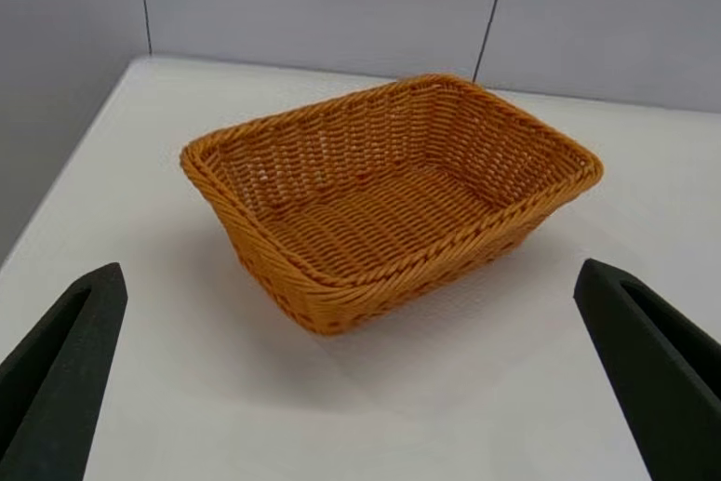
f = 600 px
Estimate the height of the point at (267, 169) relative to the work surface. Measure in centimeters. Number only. 5.2
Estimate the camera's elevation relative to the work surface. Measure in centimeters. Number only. 33.3
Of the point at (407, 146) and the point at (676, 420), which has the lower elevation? point at (407, 146)
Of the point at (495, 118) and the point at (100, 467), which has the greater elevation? point at (495, 118)
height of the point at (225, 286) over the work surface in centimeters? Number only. 0.0
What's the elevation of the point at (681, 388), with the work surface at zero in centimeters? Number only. 26.5
